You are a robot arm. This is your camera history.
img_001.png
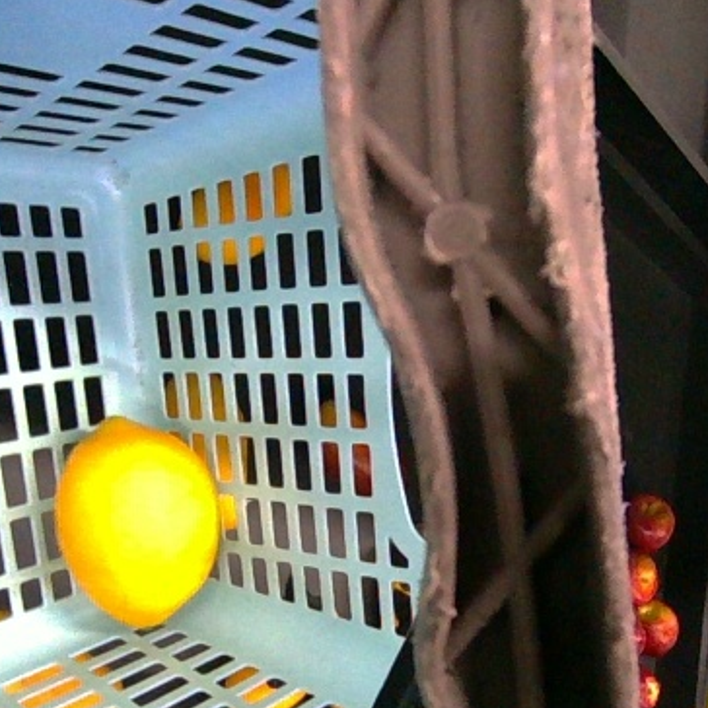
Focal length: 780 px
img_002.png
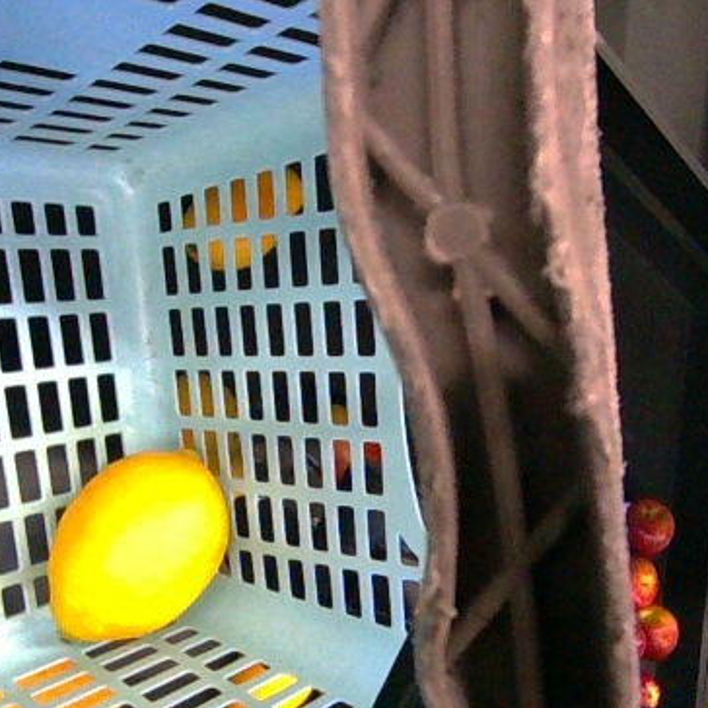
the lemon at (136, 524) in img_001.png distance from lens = 0.301m.
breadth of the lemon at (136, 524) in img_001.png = 0.077m.
